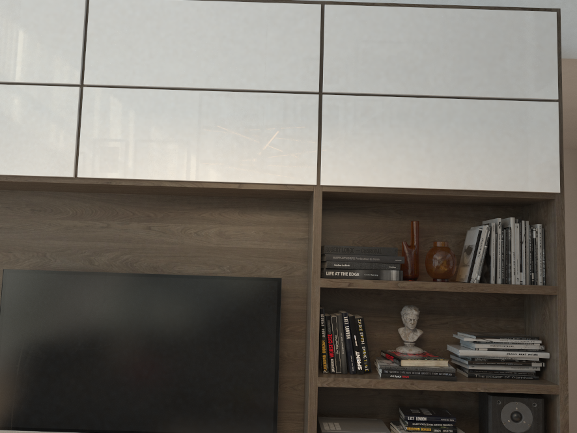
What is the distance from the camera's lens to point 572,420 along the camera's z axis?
183 inches

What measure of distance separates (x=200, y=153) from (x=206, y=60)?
1.30ft

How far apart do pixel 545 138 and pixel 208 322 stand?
1.62 m

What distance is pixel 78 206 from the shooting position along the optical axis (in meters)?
2.67

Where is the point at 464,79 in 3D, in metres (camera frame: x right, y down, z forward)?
(0.73, -0.58, 2.43)

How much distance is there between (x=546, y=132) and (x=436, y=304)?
0.88m

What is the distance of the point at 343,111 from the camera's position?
2402 mm

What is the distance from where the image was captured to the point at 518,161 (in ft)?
7.89

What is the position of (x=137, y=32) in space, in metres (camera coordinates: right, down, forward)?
(-0.64, -0.78, 2.41)

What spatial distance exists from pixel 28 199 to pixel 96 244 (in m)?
0.38

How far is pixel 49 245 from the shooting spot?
8.69 ft

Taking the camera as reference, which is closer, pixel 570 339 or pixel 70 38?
pixel 70 38

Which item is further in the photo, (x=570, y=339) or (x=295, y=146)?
(x=570, y=339)

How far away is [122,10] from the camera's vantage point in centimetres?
241

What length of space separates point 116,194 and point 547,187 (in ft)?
6.20

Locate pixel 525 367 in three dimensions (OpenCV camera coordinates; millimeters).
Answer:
(989, 629, 2447)

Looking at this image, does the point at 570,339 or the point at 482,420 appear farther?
the point at 570,339

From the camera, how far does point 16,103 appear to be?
2.37 metres

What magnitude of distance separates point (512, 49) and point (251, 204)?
4.31ft

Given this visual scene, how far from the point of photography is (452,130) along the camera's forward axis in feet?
7.90

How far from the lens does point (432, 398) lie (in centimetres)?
264
